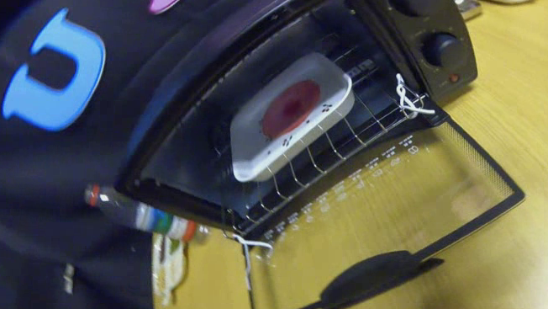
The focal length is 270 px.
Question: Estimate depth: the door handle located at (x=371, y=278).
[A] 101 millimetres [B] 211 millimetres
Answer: B

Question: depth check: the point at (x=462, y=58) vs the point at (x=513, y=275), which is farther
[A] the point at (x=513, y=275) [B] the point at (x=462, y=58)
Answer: B

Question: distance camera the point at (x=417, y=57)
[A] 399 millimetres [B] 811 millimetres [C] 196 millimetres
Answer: C

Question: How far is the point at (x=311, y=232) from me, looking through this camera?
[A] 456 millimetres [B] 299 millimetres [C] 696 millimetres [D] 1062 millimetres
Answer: B

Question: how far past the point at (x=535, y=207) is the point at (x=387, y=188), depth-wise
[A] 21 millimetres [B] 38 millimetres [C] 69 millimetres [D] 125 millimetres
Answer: D

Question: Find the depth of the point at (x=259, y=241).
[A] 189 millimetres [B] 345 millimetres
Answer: B

